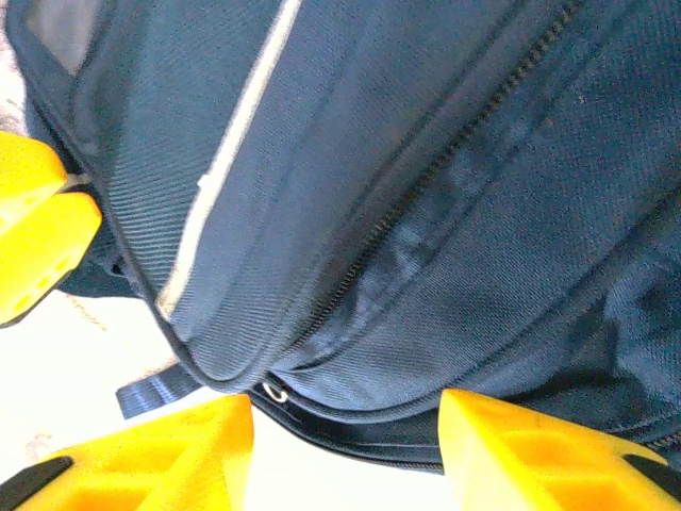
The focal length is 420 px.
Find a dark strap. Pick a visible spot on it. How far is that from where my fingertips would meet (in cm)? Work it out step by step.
Where the fingertips would meet: at (346, 413), depth ~ 9.3 cm
Dark strap: at (168, 385), depth ~ 28.6 cm
Forward = object depth - fingertip depth = 28.6 - 9.3 = 19.3 cm
Right of the fingertips ~ -12.1 cm
Down from the fingertips ~ 5.5 cm
Total distance = sqrt(forward**2 + right**2 + down**2) = sqrt(19.3**2 + (-12.1)**2 + 5.5**2) = 23.4 cm
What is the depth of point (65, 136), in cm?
18.5
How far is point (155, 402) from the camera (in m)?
0.302
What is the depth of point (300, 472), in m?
0.260
